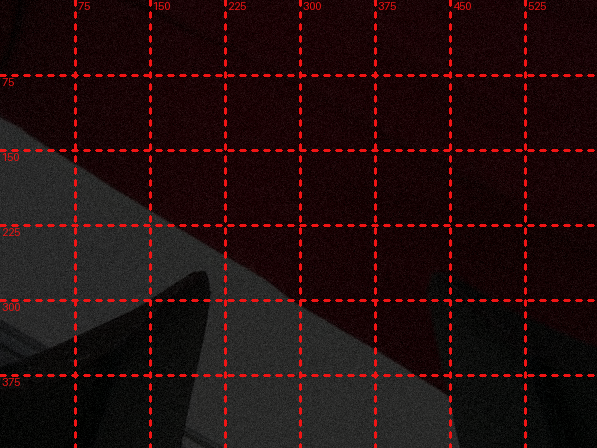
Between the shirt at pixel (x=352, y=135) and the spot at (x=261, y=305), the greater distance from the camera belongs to the spot at (x=261, y=305).
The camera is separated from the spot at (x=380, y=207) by 0.22 m.
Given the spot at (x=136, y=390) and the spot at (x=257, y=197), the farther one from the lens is the spot at (x=257, y=197).
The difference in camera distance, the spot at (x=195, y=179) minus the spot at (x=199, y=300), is 0.13 m.
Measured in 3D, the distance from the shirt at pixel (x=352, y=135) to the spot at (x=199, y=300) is 0.12 m.
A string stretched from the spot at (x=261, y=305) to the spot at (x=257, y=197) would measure 0.06 m.
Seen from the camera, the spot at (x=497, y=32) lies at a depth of 0.19 m.
